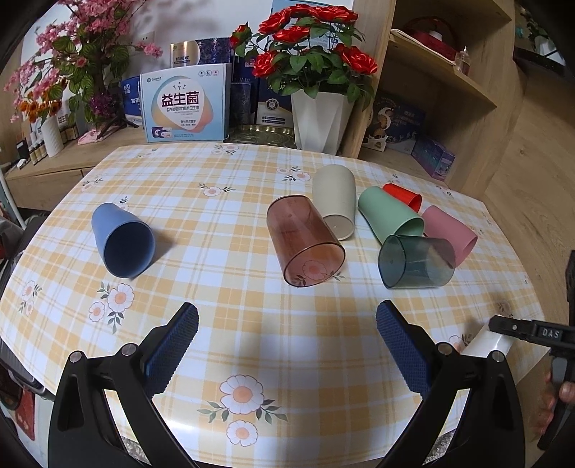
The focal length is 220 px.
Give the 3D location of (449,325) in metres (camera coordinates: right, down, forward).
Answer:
(0.224, 0.119, 0.226)

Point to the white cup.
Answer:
(487,342)

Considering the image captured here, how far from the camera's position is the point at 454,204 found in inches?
19.21

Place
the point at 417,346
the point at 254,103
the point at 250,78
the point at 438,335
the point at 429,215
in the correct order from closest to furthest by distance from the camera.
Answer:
the point at 417,346
the point at 438,335
the point at 429,215
the point at 250,78
the point at 254,103

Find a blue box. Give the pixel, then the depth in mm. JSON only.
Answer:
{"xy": [185, 104], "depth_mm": 497}

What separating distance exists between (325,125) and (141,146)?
499 millimetres

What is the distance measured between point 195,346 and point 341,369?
0.473 feet

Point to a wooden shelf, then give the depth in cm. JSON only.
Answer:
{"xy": [442, 83], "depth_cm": 54.7}

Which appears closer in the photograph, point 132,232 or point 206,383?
point 206,383

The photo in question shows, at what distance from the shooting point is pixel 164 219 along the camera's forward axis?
29.7 cm

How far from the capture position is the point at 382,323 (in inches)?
4.00

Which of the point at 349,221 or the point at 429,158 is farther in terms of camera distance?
the point at 429,158

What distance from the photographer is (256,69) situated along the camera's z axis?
375mm

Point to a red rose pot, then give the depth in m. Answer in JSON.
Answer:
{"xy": [320, 119], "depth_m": 0.474}

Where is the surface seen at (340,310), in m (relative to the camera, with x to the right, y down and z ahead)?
(0.062, 0.079, 0.234)

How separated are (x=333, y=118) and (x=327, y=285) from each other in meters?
0.410

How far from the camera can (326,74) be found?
0.362m

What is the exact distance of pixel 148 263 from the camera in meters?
0.233

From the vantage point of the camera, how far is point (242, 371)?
0.573 ft

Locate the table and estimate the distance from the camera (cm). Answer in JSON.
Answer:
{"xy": [216, 187], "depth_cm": 36.7}

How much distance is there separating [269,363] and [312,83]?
1.627 ft

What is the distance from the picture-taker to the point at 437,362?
0.057m
